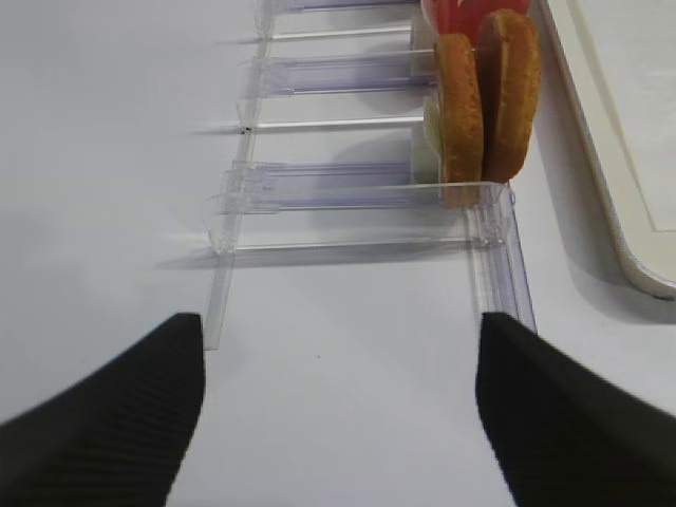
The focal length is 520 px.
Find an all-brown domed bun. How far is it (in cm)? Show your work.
Position in the image: (508, 53)
Opposite edges: (481, 97), (538, 94)
Span in the image = sqrt((538 - 481)**2 + (97 - 94)**2) = 57 px
Physical span ~ 2.9 cm
Distance from the camera = focal length * physical span / span in the image = 520 * 2.9 / 57 = 26.5 cm
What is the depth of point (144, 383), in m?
0.088
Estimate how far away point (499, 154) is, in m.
0.266
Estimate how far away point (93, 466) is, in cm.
7.0
